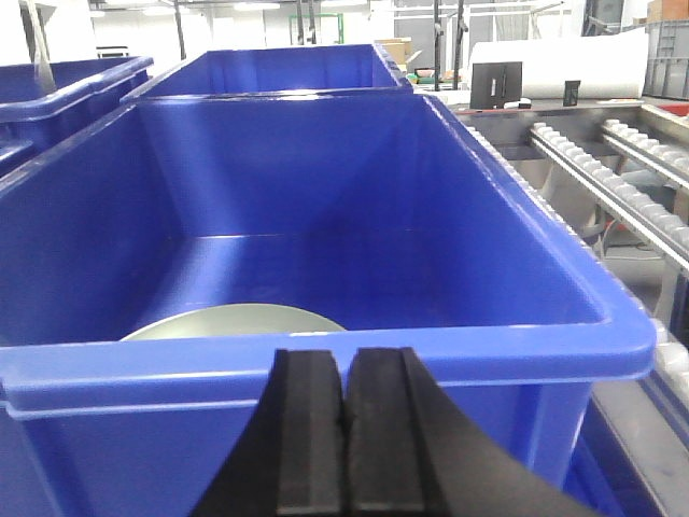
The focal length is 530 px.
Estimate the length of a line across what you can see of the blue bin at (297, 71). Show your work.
Actual size ≈ 34.3 cm
Endpoints: (158, 77), (396, 67)
Apparent size = √((396 - 158)² + (77 - 67)²) = 238 px
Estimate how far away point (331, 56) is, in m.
1.068
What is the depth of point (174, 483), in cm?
22.6
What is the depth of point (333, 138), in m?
0.611
